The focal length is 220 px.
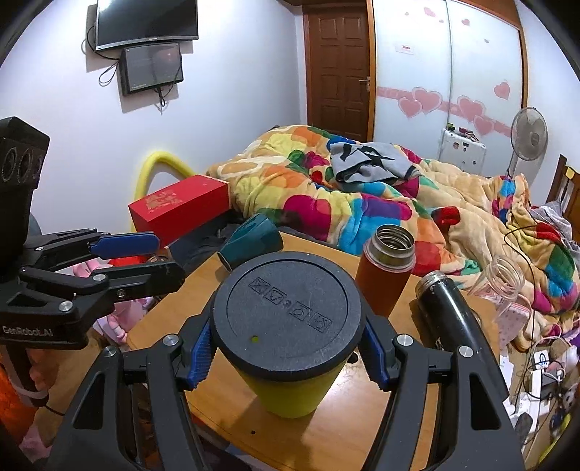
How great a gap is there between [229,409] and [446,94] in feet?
7.622

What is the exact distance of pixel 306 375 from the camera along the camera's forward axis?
0.214ft

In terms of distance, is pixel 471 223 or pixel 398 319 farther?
pixel 471 223

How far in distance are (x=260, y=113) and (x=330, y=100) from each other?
1028mm

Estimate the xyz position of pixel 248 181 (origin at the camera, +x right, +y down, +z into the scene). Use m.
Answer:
(-0.107, -0.175, 0.646)

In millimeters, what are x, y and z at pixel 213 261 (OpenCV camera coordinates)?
(-124, 37, 378)

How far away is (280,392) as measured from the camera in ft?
0.260

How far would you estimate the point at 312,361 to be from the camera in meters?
0.067

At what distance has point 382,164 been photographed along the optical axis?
0.722m

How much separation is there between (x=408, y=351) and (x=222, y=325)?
72 millimetres

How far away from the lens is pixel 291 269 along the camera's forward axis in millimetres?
103

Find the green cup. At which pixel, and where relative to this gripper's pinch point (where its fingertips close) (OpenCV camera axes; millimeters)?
(290,388), offset (1, 20, -57)

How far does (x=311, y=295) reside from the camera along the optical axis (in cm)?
9.0

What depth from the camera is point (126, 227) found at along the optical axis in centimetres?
110.0

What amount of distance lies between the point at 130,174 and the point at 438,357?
1.427 meters

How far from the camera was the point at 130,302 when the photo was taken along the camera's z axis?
1.235 feet

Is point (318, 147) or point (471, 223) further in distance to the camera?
point (318, 147)

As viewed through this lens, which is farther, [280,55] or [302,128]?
[280,55]
